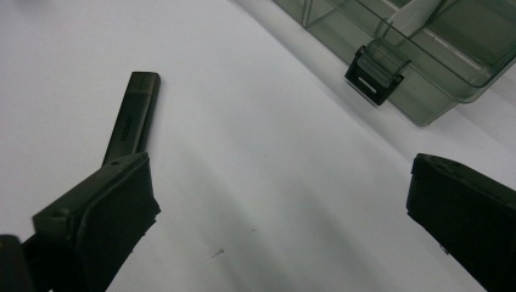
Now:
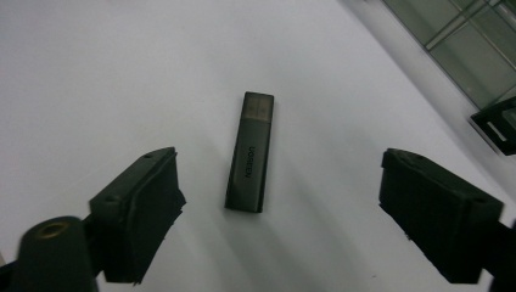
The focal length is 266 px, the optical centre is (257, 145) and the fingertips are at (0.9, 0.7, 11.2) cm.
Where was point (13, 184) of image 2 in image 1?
out of view
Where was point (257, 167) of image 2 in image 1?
[135, 131]
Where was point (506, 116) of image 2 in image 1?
[361, 64]
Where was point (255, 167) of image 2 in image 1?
[133, 131]
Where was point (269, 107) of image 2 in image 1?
[153, 83]
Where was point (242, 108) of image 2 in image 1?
[127, 86]
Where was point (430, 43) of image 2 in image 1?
[306, 20]
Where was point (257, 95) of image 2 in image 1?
[142, 73]
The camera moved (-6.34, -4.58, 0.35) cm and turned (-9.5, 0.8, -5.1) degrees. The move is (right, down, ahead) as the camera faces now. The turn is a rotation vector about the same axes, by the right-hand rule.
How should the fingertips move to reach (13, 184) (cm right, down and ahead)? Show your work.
In image 1: out of view, so can't triangulate
Depth by eye: about 13.1 cm
Right of the camera = (x - centre x) * depth / focal length = (13 - 257) * 13.1 / 266 = -12.0 cm
Down from the camera = (y - centre y) * depth / focal length = (184 - 145) * 13.1 / 266 = 1.9 cm
Offset = (right, down, depth) - fingertips = (-12.0, 1.9, 13.1) - (0.9, 0.7, 11.2) = (-12.9, 1.2, 1.9) cm
Is that point where the fingertips would close? no
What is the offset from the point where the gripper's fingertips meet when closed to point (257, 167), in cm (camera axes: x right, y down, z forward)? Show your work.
In image 1: (135, 131)
Lens distortion: small
Without the rotation = (135, 131) rotated by (9.5, -0.8, 5.1) degrees = (131, 74)
Shift in x = 131 - 257 = -126 px
Pixels from centre = 131 - 257 = -126 px
Depth = (focal length * move right - pixels from centre * move ahead) / shift = (266 * (-6.34) - (-126) * 0.35) / (-126) = (-1686.44 - (-44.1)) / (-126) = -1642.34 / (-126) = 13.0 cm
Right of the camera = (x - centre x) * depth / focal length = (257 - 257) * 13.0 / 266 = 0.0 cm
Down from the camera = (y - centre y) * depth / focal length = (167 - 145) * 13.0 / 266 = 1.1 cm
Offset = (right, down, depth) - fingertips = (0.0, 1.1, 13.0) - (0.9, 0.7, 11.2) = (-0.9, 0.4, 1.8) cm
Is that point where the fingertips would close? no
